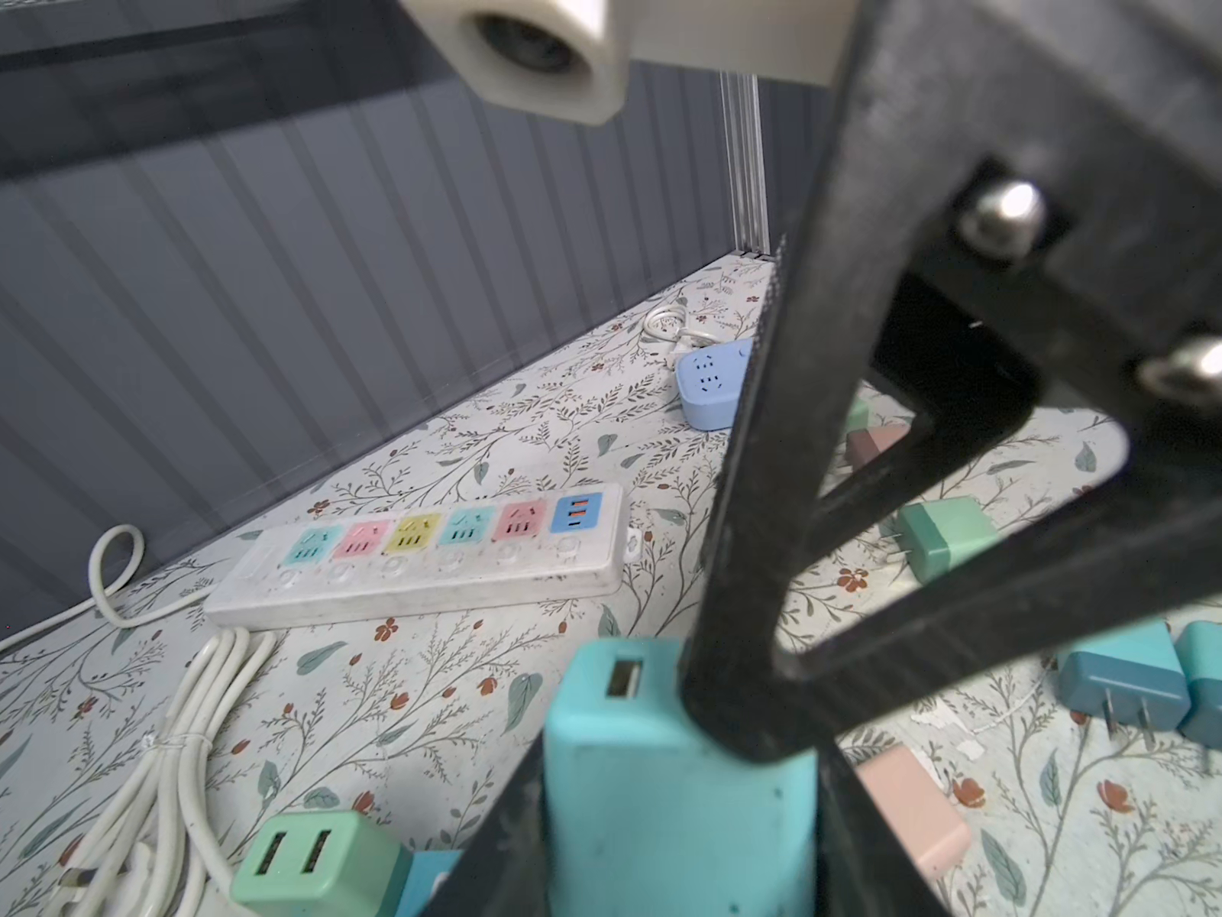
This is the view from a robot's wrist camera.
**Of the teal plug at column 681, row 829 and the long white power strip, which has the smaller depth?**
the teal plug

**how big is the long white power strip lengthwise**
12.1 inches

